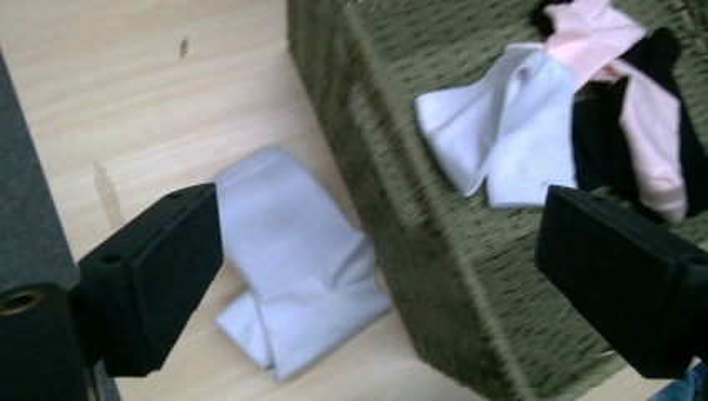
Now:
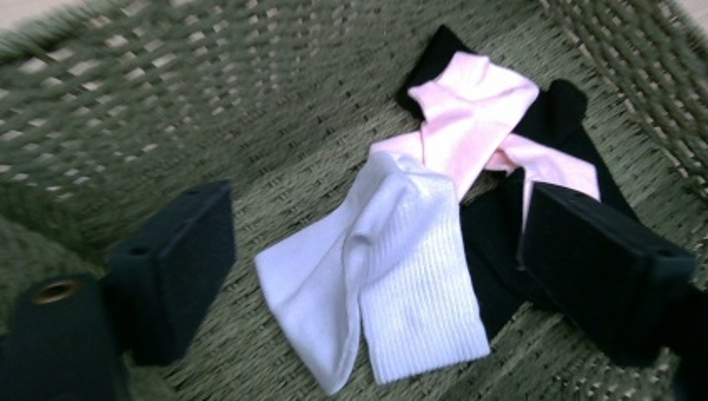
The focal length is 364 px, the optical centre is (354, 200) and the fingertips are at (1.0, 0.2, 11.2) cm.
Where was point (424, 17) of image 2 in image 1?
out of view
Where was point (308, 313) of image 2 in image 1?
[457, 137]
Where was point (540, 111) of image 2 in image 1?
[641, 52]
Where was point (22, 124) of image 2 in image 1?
out of view
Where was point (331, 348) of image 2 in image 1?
[474, 160]
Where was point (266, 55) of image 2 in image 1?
out of view
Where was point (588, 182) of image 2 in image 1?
[671, 110]
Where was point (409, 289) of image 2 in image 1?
[524, 148]
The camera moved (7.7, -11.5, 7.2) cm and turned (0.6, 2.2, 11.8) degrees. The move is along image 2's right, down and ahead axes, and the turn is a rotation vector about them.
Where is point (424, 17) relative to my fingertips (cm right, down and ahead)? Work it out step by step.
Match in image 1: out of view, so can't triangulate
Estimated depth ≈ 26.9 cm
Right of the camera ≈ 5.3 cm
Down from the camera ≈ -13.7 cm
From the fingertips = (right, down, depth) - fingertips = (5.3, -13.7, 26.9) - (1.0, 0.2, 11.2) = (4.3, -13.9, 15.7) cm
Would closing now pinch that exact spot? no
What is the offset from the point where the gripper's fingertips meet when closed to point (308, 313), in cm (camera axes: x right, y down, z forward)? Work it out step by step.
Match in image 1: (457, 137)
Lens distortion: small
Corrected for the turn = (457, 137) rotated by (-0.6, -2.2, -11.8) degrees = (428, 123)
Shift in y = 123 - 313 = -190 px
Pixels from centre = 123 - 200 = -77 px
Depth = (focal length · move down - pixels from centre · move ahead) / shift = (364 · (-11.5) - (-77) · 7.2) / (-190) = (-4186 - (-554.4)) / (-190) = -3631.6 / (-190) = 19.1 cm
Right of the camera = (x - centre x) · depth / focal length = (308 - 354) · 19.1 / 364 = -2.4 cm
Down from the camera = (y - centre y) · depth / focal length = (313 - 200) · 19.1 / 364 = 5.9 cm
From the fingertips = (right, down, depth) - fingertips = (-2.4, 5.9, 19.1) - (1.0, 0.2, 11.2) = (-3.4, 5.7, 7.9) cm
Would closing now pinch that exact spot? no
